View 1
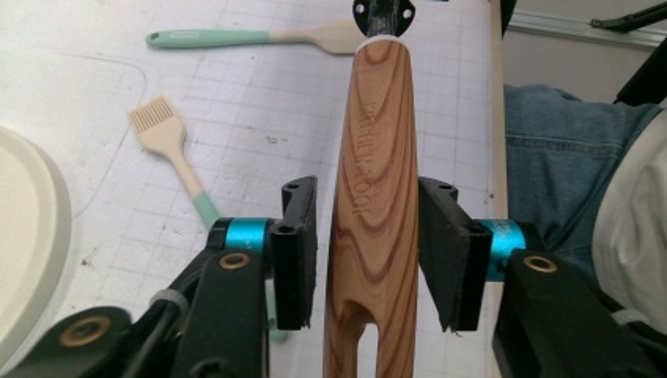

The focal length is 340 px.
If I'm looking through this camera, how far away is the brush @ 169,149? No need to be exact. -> Around 0.24 meters.
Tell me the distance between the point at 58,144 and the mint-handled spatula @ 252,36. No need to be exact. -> Around 0.17 meters.
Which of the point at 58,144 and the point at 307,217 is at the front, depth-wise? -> The point at 307,217.
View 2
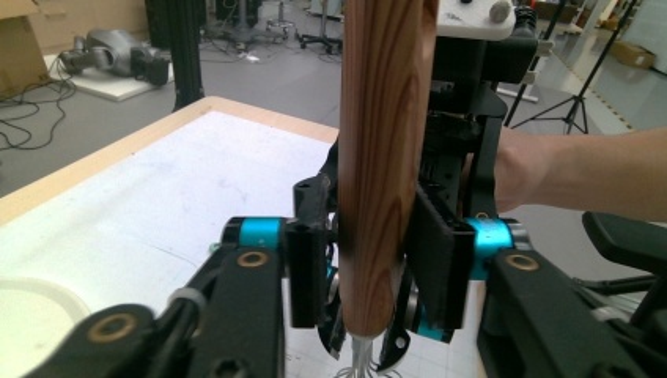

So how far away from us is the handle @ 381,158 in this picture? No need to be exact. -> Around 0.08 meters.
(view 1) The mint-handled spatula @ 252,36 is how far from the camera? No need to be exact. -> Around 0.29 meters.
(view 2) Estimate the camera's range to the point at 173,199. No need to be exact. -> Around 0.44 meters.
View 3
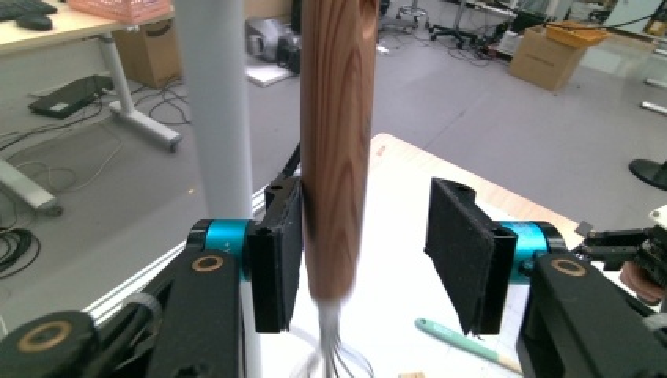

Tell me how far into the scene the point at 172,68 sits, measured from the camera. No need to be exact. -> Around 2.11 meters.
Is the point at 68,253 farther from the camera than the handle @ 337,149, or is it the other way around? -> The point at 68,253.
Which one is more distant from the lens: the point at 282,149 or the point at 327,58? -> The point at 282,149.
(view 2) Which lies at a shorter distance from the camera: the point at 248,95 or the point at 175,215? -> The point at 175,215.
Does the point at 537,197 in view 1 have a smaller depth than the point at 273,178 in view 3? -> Yes.
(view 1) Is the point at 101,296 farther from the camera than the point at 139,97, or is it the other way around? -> The point at 139,97.
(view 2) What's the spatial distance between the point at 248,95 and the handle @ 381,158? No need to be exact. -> Around 2.39 meters.
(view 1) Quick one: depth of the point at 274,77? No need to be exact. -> Around 0.28 meters.
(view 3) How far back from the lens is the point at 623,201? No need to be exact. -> Around 1.74 meters.
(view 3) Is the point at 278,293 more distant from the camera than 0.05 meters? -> Yes.
